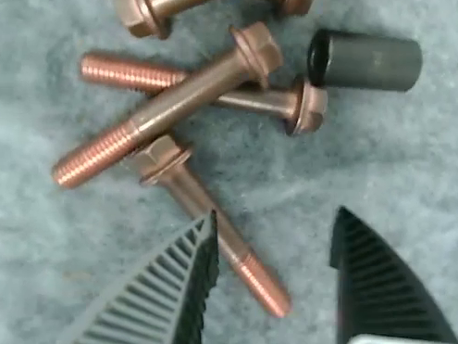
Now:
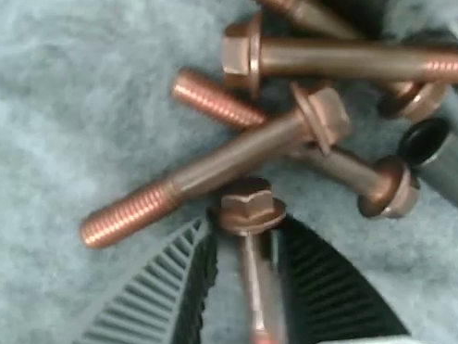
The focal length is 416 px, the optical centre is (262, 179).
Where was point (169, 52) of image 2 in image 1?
[74, 21]
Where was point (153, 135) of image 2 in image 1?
[84, 94]
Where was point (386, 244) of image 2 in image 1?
[333, 139]
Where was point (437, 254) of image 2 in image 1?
[386, 135]
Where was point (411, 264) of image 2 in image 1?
[363, 151]
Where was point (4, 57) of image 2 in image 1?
out of view
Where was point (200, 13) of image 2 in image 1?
out of view
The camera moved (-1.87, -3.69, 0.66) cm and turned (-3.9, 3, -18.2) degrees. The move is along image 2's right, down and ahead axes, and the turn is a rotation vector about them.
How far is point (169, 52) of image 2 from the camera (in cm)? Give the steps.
Same point in image 1: (74, 21)
Lens distortion: small
Without the rotation = (74, 21) rotated by (3.9, -3, 18.2) degrees = (108, -74)
Parallax in y = -74 - 52 = -126 px
Pixels from centre = -74 - 179 = -253 px
Depth = (focal length · move down - pixels from centre · move ahead) / parallax = (416 · (-3.69) - (-253) · 0.66) / (-126) = (-1535.04 - (-166.98)) / (-126) = -1368.06 / (-126) = 10.9 cm
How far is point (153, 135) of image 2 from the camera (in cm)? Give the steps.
Same point in image 1: (84, 94)
Lens distortion: small
Without the rotation = (84, 94) rotated by (3.9, -3, 18.2) degrees = (96, 5)
Parallax in y = 5 - 135 = -130 px
Pixels from centre = 5 - 179 = -174 px
Depth = (focal length · move down - pixels from centre · move ahead) / parallax = (416 · (-3.69) - (-174) · 0.66) / (-130) = (-1535.04 - (-114.84)) / (-130) = -1420.2 / (-130) = 10.9 cm
